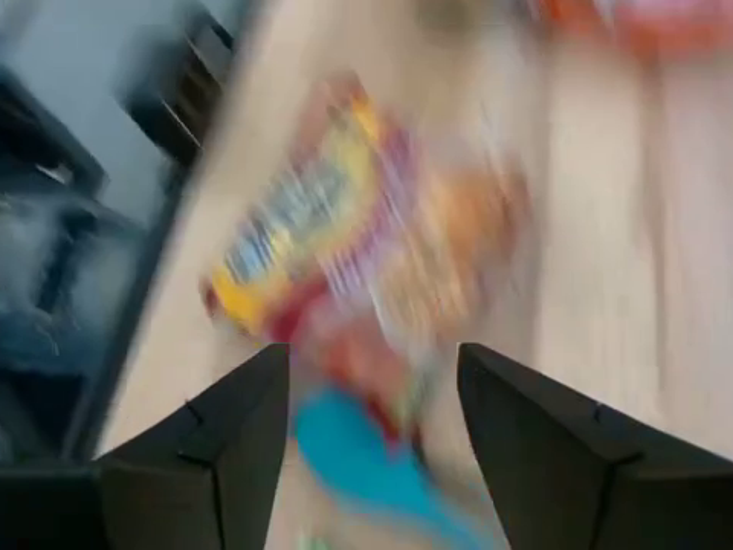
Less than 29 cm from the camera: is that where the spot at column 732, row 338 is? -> Yes.
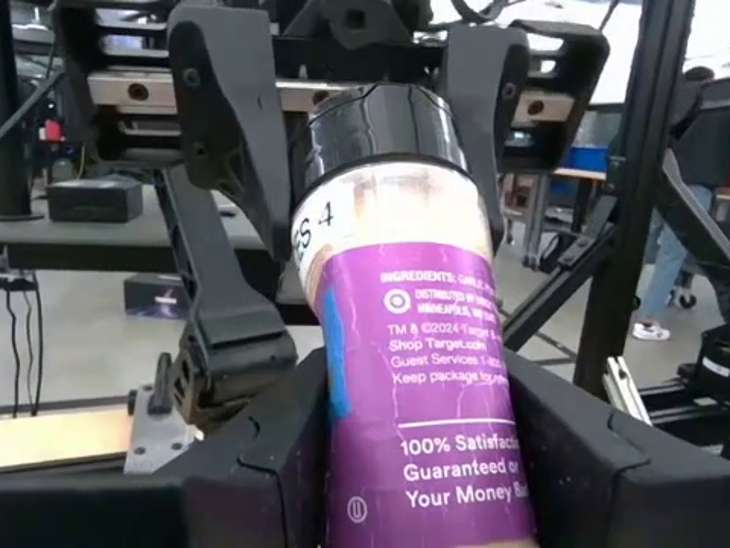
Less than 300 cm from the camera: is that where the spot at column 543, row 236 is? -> No.
